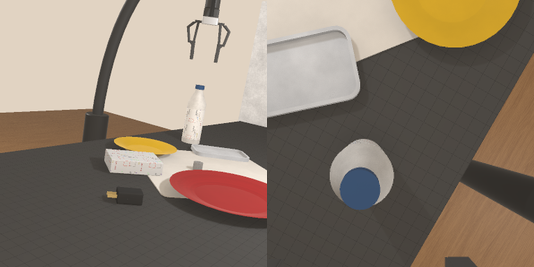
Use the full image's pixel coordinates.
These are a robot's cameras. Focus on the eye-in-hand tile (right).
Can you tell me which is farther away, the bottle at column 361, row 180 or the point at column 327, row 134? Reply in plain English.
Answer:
The point at column 327, row 134 is more distant.
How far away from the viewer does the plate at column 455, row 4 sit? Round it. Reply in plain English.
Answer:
Close to 39 centimeters.
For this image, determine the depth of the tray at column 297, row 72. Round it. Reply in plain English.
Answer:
Close to 36 centimeters.
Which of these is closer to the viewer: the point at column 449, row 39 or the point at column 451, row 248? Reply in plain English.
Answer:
Looks like the point at column 449, row 39.
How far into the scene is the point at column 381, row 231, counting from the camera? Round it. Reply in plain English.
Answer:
It's about 39 centimeters away.
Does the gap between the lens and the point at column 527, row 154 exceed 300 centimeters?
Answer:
Nope
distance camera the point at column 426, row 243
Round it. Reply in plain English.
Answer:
133 centimeters or so.
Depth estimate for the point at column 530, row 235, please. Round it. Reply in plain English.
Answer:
It's roughly 140 centimeters from the lens.
